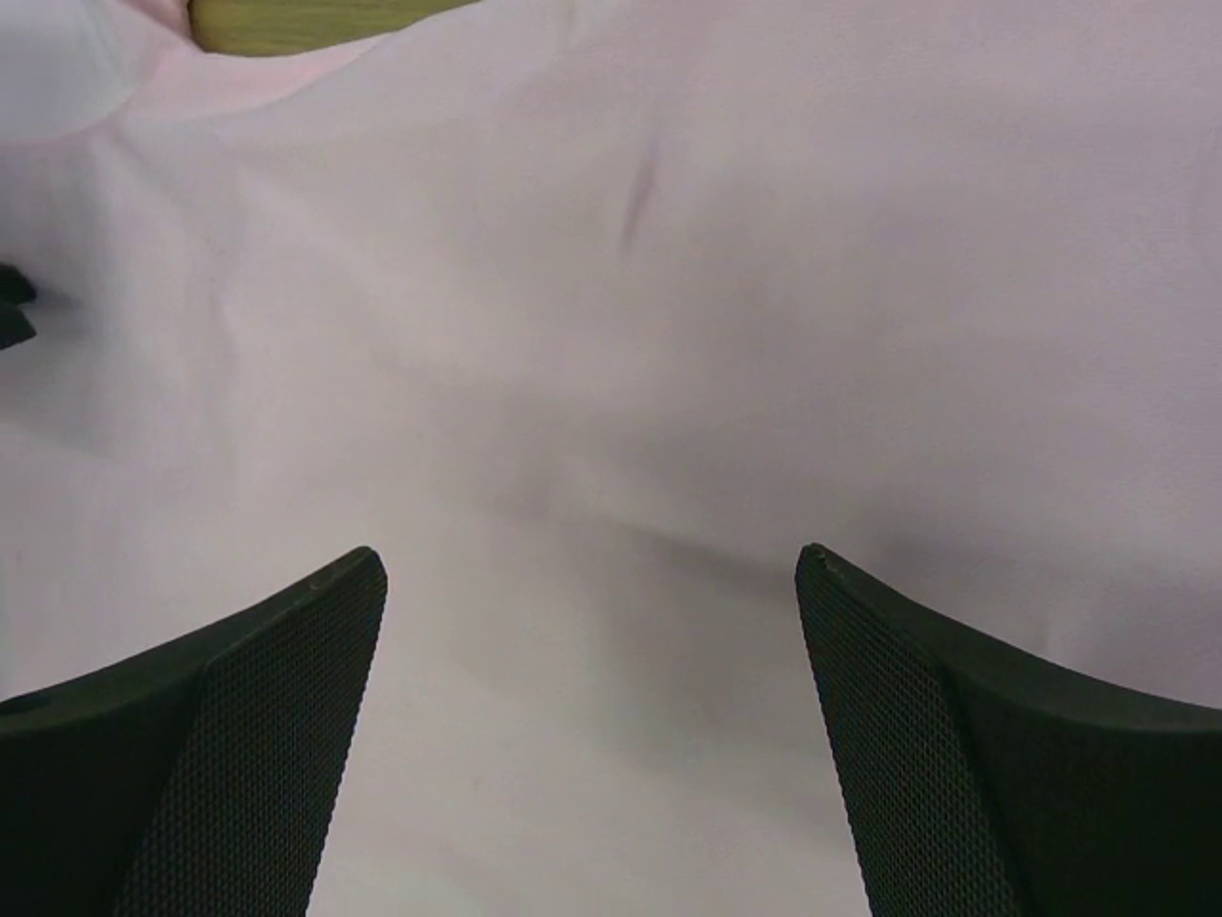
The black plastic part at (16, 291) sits 11.4 inches from the camera.
